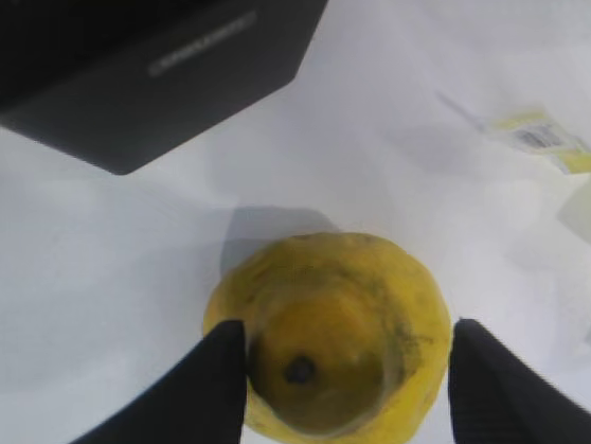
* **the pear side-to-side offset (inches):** left by 0.1
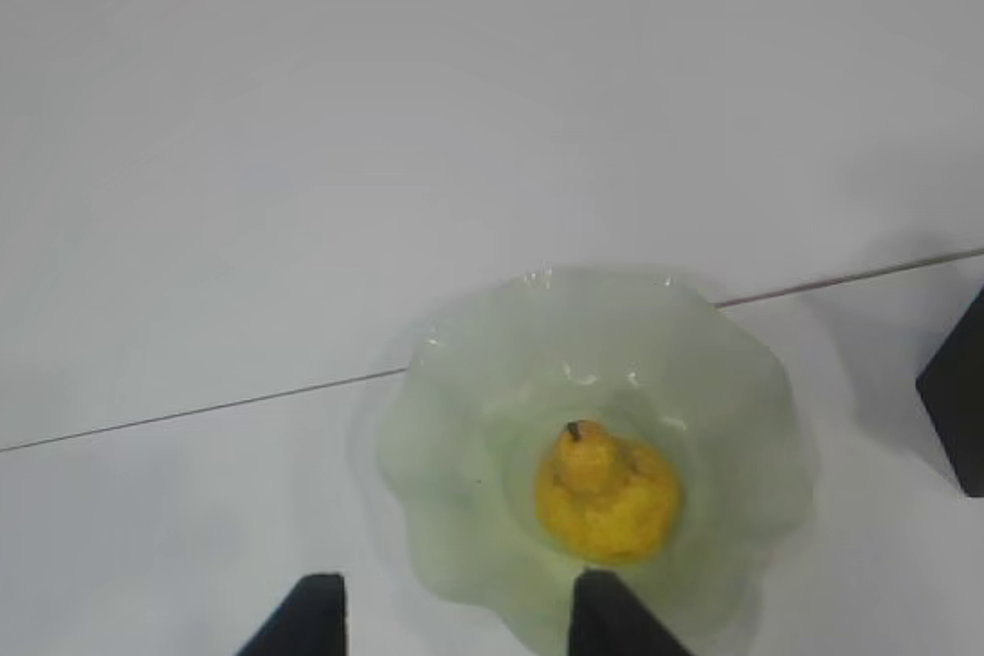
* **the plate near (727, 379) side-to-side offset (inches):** right by 6.0
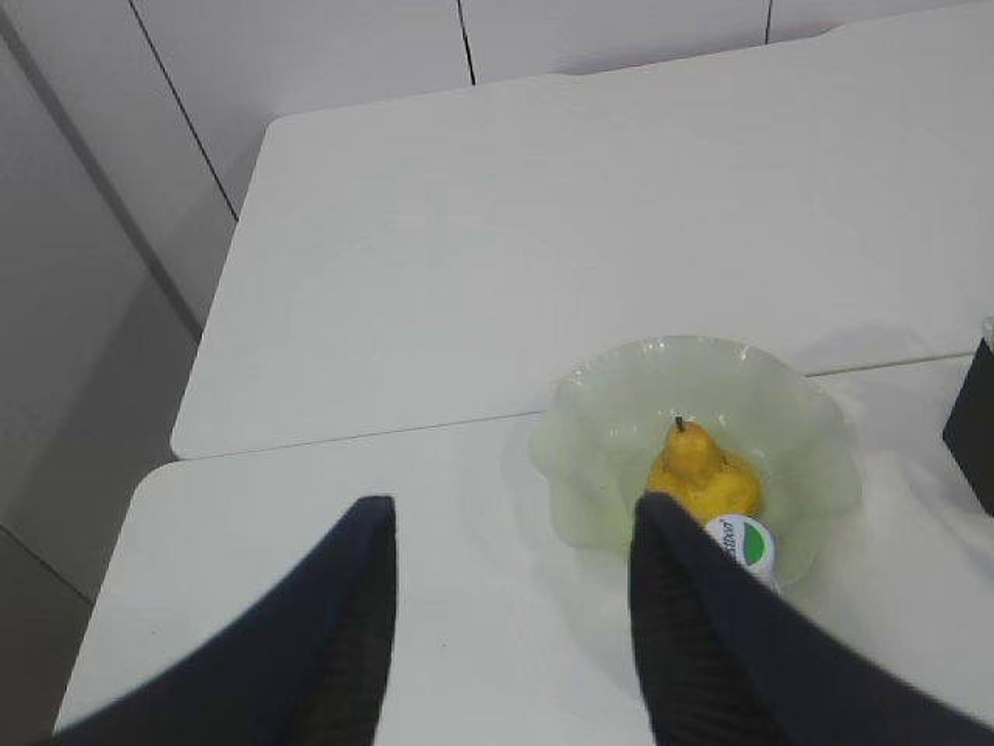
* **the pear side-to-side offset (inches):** right by 4.7
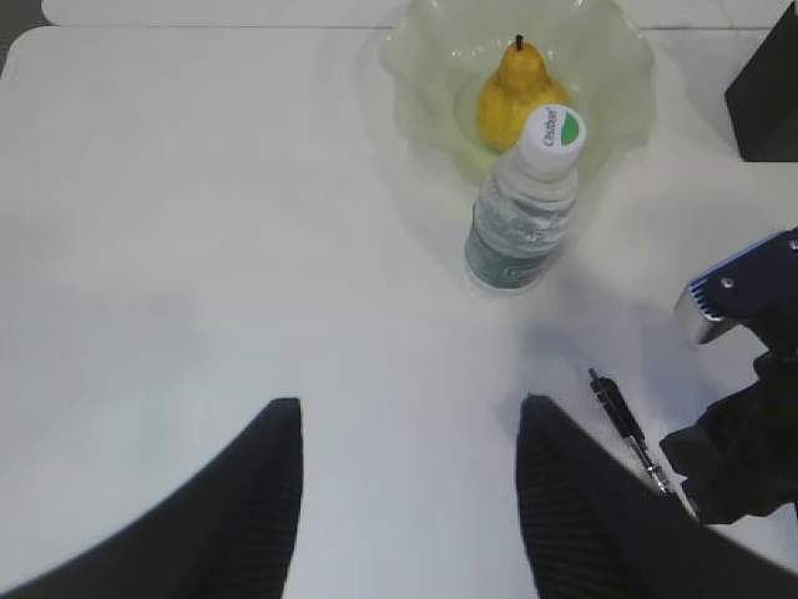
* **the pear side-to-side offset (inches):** right by 3.1
